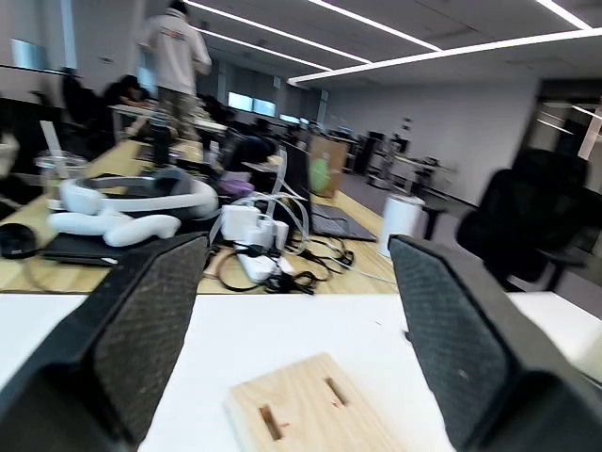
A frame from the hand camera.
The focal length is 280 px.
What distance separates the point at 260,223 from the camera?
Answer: Roughly 616 mm.
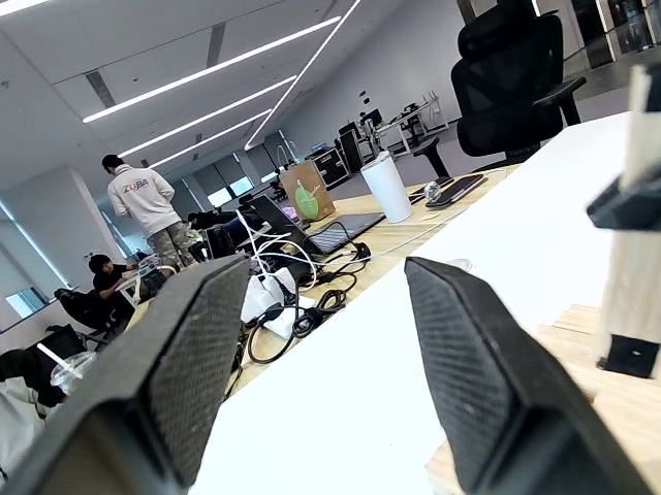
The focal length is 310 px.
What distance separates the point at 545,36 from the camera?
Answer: Roughly 1219 mm.
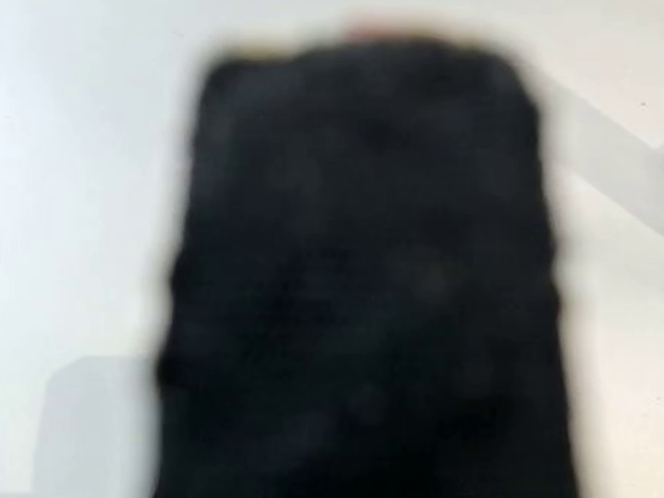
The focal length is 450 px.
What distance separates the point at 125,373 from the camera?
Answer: Roughly 137 mm.
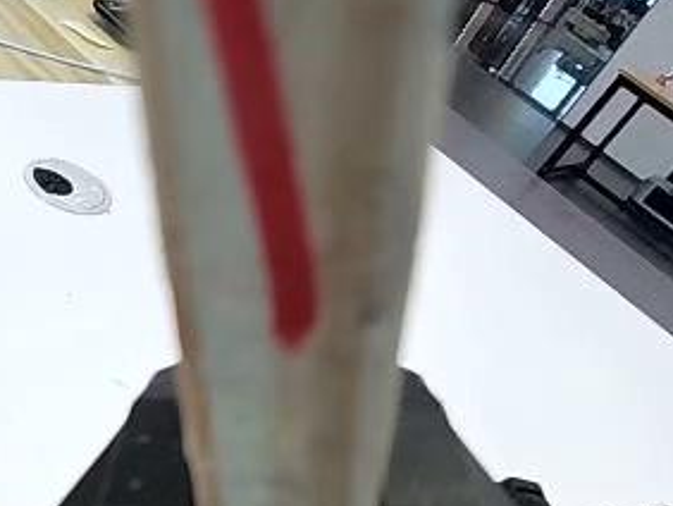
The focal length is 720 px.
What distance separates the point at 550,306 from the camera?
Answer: Roughly 780 mm.
